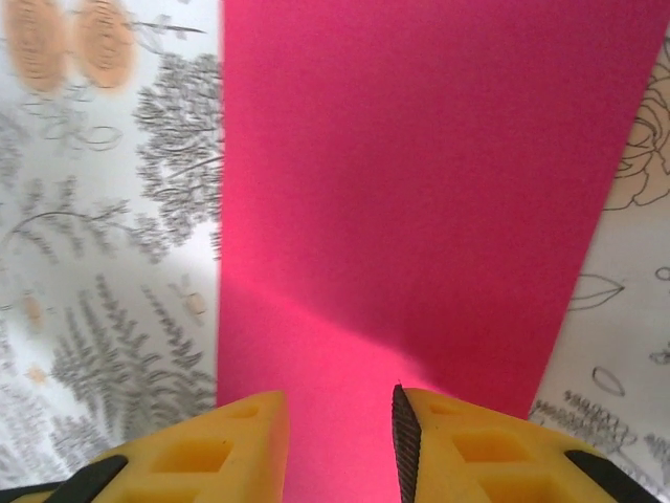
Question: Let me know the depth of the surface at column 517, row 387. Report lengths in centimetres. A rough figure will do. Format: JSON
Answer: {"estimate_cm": 9}

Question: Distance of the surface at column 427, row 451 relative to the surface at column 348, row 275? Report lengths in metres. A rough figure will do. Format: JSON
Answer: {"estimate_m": 0.05}

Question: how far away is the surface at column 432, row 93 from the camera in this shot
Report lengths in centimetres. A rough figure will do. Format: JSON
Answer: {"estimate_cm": 9}

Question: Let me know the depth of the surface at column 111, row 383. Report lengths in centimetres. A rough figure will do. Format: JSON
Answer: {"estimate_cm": 18}

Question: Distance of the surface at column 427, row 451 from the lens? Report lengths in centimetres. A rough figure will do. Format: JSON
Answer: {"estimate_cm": 7}

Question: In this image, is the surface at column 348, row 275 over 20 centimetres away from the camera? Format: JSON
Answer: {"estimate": false}

